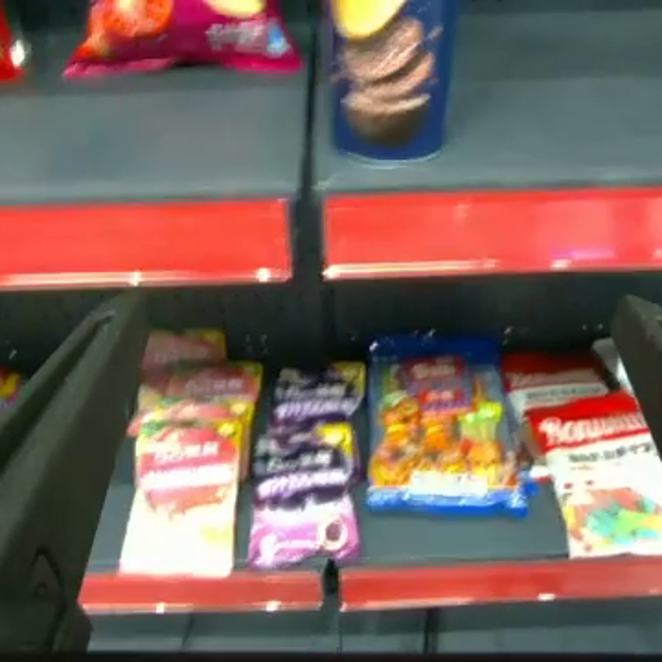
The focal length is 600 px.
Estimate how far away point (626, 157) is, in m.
0.297
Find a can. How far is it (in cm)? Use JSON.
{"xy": [390, 52], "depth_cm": 26.9}
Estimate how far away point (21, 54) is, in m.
0.433
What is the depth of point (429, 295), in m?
0.718
